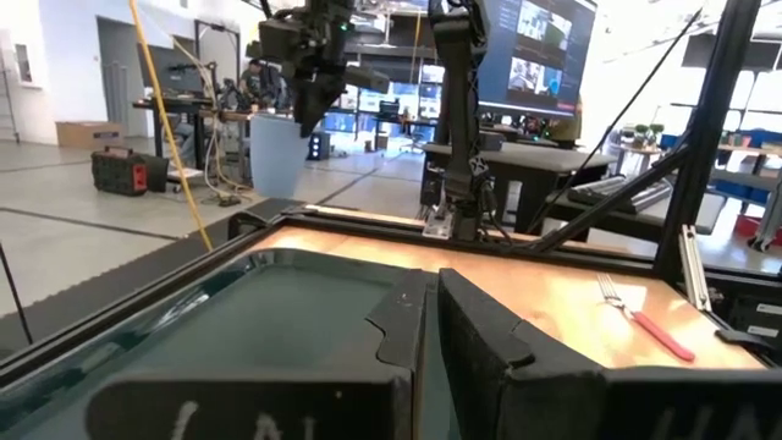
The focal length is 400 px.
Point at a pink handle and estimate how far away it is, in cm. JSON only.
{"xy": [686, 355], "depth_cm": 46.5}
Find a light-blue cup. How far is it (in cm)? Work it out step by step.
Pixel: (277, 147)
Endpoints: (279, 116), (279, 197)
Span in pixels = 197 − 116 = 81 px
Actual span ≈ 10.5 cm
Depth = focal length × actual span ÷ span in pixels = 400 × 10.5 ÷ 81 = 51.9 cm
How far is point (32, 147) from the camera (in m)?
5.412
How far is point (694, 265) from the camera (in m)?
0.644
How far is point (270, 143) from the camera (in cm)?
49.4
